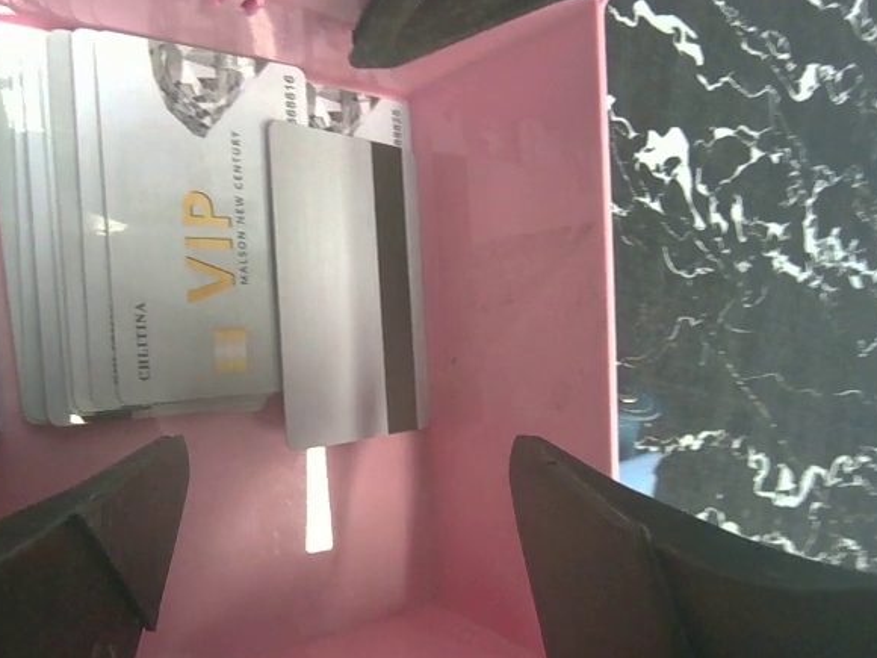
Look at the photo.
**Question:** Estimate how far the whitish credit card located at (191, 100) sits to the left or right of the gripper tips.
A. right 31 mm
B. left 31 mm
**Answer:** B

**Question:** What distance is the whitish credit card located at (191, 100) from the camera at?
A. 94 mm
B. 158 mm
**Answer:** B

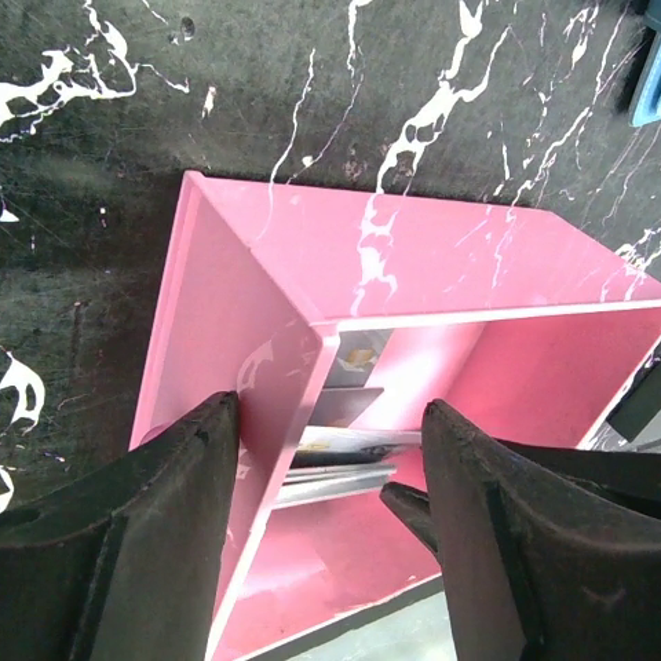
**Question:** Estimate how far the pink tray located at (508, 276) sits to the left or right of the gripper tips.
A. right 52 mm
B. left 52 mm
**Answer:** A

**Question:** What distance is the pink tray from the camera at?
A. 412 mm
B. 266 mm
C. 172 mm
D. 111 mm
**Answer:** C

